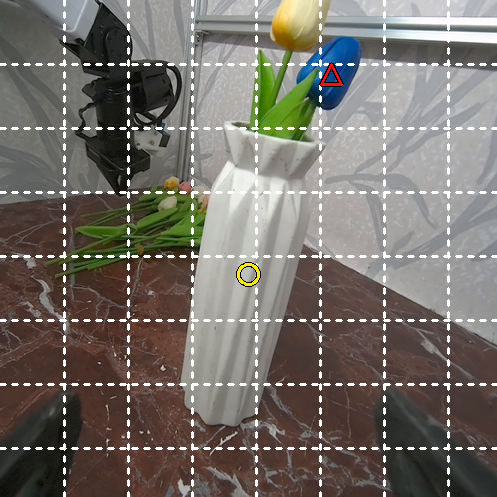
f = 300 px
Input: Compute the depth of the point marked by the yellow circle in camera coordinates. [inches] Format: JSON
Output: {"answer_in": 8.5}
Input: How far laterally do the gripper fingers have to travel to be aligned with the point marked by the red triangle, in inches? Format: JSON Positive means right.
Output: {"right_in": 2.8}
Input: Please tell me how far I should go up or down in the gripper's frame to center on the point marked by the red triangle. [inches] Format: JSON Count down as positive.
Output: {"down_in": -3.3}
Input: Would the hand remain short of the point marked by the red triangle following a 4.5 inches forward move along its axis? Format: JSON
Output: {"answer": true}
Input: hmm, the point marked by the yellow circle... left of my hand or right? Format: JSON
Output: {"answer": "right"}
